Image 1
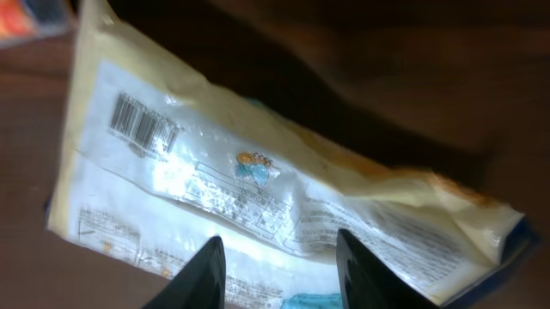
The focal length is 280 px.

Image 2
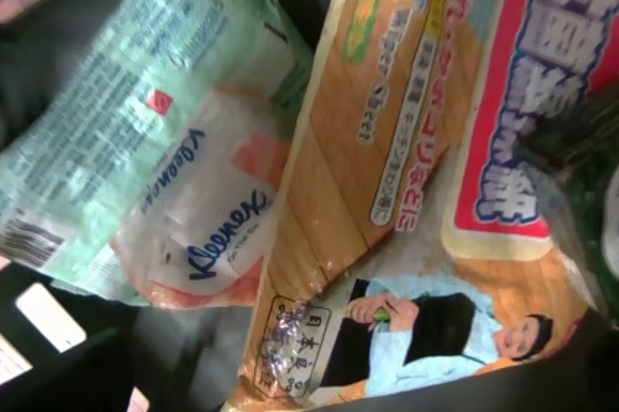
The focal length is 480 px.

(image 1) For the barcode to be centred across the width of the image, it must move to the right.
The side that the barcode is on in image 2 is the left.
